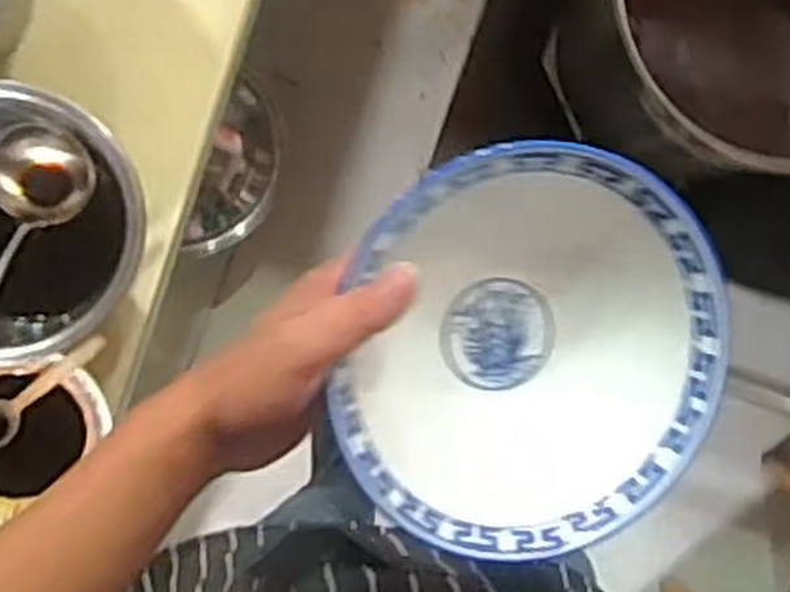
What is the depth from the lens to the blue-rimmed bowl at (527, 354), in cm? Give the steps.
Edges: (527, 142), (527, 564)
True size parallel to the image plane ~ 20.6 cm
Apparent size = 564 - 142 = 422 px
Focal length ~ 1020 px
Depth = focal length * true size / apparent size = 1020 * 20.6 / 422 = 49.8 cm
